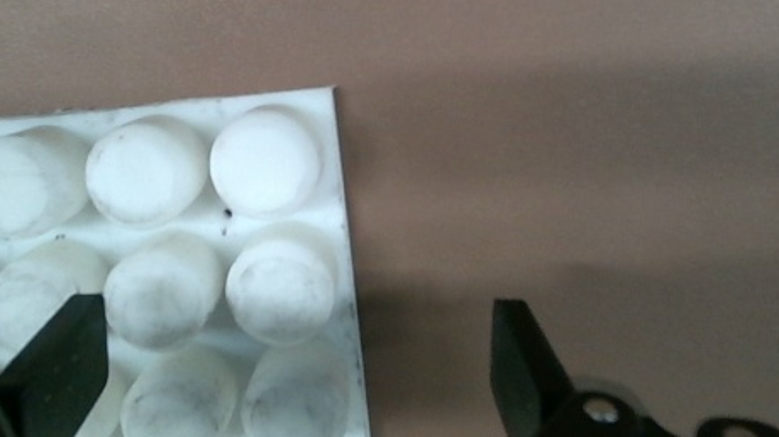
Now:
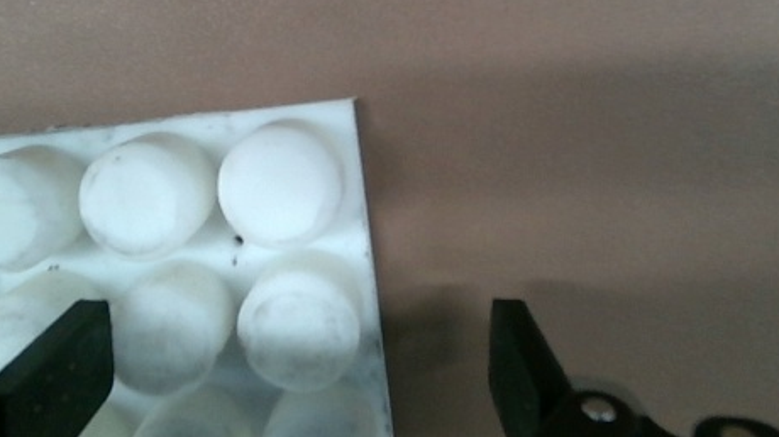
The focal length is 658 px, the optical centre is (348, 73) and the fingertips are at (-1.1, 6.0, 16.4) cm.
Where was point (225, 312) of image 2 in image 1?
[215, 276]
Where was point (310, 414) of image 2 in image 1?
[290, 365]
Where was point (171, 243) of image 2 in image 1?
[168, 213]
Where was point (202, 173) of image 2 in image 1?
[195, 152]
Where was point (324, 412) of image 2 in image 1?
[302, 364]
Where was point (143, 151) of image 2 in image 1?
[143, 131]
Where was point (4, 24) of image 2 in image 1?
[16, 16]
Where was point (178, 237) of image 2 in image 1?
[174, 209]
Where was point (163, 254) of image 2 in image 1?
[160, 224]
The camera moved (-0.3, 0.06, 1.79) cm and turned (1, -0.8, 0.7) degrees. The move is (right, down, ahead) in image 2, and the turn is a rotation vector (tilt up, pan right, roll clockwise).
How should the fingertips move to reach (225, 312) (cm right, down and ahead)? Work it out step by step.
Match in image 1: (215, 276)
Lens distortion: small
Without the rotation = (215, 276) rotated by (-1, 0.8, -0.7) degrees = (226, 290)
Disparity in y = 290 - 312 = -22 px
Pixels from centre = 290 - 73 = 217 px
Depth = (focal length * move down - pixels from centre * move ahead) / disparity = (658 * 0.06 - 217 * 1.79) / (-22) = (39.48 - 388.43) / (-22) = -348.95 / (-22) = 15.9 cm
Right of the camera = (x - centre x) * depth / focal length = (225 - 348) * 15.9 / 658 = -3.0 cm
Down from the camera = (y - centre y) * depth / focal length = (312 - 73) * 15.9 / 658 = 5.8 cm
From the fingertips = (right, down, depth) - fingertips = (-3.0, 5.8, 15.9) - (-1.1, 6.0, 16.4) = (-1.9, -0.2, -0.5) cm
Between the fingers? yes
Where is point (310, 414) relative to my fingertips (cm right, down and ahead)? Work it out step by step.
Match in image 1: (290, 365)
Lens distortion: small
Without the rotation = (290, 365) rotated by (-1, 0.8, -0.7) degrees = (302, 379)
Disparity in y = 379 - 414 = -35 px
Pixels from centre = 379 - 73 = 306 px
Depth = (focal length * move down - pixels from centre * move ahead) / disparity = (658 * 0.06 - 306 * 1.79) / (-35) = (39.48 - 547.74) / (-35) = -508.26 / (-35) = 14.5 cm
Right of the camera = (x - centre x) * depth / focal length = (310 - 348) * 14.5 / 658 = -0.8 cm
Down from the camera = (y - centre y) * depth / focal length = (414 - 73) * 14.5 / 658 = 7.5 cm
From the fingertips = (right, down, depth) - fingertips = (-0.8, 7.5, 14.5) - (-1.1, 6.0, 16.4) = (0.3, 1.5, -1.9) cm
Between the fingers? maybe
